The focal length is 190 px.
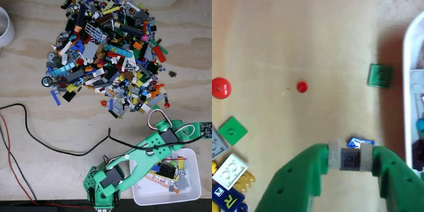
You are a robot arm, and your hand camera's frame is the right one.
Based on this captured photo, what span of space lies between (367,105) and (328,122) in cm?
3.5

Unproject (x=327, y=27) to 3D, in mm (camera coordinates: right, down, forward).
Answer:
(8, -60, 148)

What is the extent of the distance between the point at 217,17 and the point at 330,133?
131 millimetres

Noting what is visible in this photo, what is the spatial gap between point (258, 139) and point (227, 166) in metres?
0.030

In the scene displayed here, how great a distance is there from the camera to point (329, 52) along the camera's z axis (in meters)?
0.152

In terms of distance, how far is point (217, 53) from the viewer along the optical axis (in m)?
0.163

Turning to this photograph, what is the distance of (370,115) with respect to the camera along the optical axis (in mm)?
157

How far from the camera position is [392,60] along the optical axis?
14.5 cm

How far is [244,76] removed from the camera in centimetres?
16.3

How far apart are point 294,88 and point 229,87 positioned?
0.052 m

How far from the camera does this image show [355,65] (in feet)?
0.496

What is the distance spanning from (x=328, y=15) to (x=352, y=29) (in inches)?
0.82

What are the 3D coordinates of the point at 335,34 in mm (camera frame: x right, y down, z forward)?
(14, -55, 149)

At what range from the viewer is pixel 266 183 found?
0.174 metres

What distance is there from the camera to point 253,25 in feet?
0.512

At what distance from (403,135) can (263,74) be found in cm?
12.4

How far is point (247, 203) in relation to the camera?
177 millimetres

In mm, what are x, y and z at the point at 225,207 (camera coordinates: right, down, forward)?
(-74, 81, 162)
